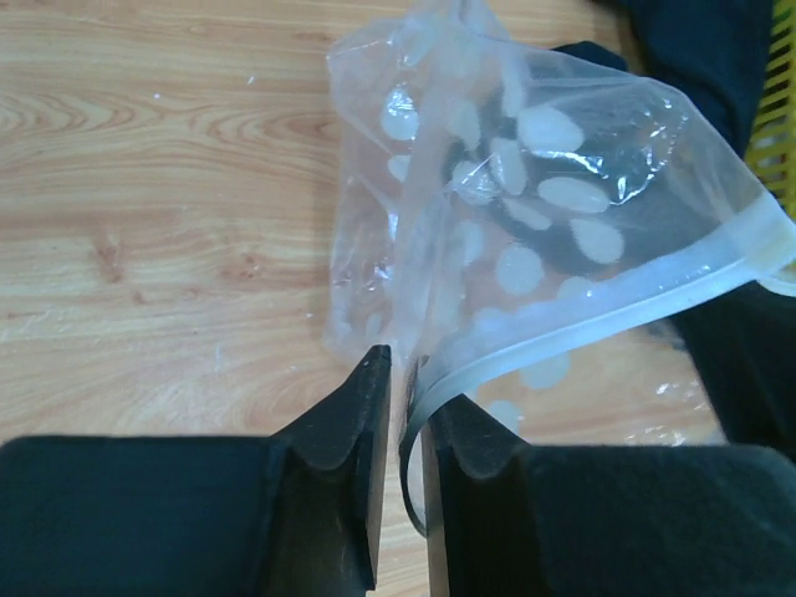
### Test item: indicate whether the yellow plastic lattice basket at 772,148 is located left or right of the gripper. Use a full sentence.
For alignment with the yellow plastic lattice basket at 772,148, the direction of travel is right.

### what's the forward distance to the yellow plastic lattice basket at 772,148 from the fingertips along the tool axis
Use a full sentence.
The along-axis distance from the fingertips to the yellow plastic lattice basket at 772,148 works out to 29.0 cm.

